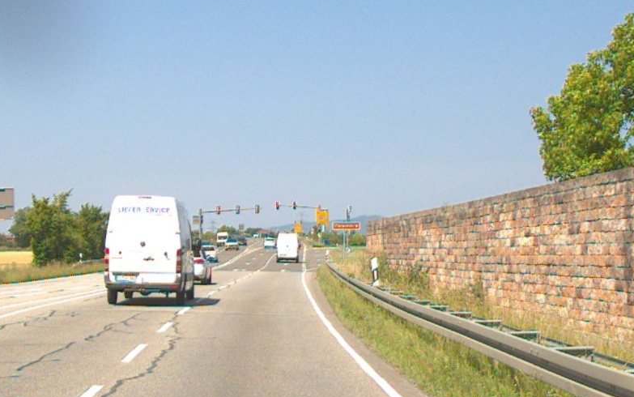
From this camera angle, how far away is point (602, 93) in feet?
71.8

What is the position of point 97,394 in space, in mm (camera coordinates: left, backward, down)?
(2259, -13300, 1919)

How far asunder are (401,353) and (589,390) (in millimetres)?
8916

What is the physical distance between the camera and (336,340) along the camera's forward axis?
71.6 feet

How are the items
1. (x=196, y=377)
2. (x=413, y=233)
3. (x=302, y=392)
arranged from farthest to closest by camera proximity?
1. (x=413, y=233)
2. (x=196, y=377)
3. (x=302, y=392)

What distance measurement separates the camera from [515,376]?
12.6m

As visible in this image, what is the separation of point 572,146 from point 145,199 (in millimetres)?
12321

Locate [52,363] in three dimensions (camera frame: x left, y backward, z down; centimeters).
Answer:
(343, -1674, 203)

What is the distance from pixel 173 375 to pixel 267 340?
611 centimetres

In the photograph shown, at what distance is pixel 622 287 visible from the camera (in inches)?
689

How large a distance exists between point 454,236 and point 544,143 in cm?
629

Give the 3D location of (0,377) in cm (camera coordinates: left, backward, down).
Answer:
(364, -1482, 196)

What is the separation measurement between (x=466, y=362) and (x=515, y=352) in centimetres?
280

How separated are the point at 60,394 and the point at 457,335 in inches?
202

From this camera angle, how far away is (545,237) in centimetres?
2149

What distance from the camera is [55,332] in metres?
22.5

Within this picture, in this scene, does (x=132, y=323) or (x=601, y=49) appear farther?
(x=132, y=323)

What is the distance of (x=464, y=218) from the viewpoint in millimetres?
28539

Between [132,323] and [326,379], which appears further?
[132,323]

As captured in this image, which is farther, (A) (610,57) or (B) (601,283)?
(A) (610,57)

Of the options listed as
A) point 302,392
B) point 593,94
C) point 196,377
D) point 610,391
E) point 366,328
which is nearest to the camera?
point 610,391

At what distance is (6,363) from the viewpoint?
54.3 feet

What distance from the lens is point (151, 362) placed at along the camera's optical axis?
17.1m
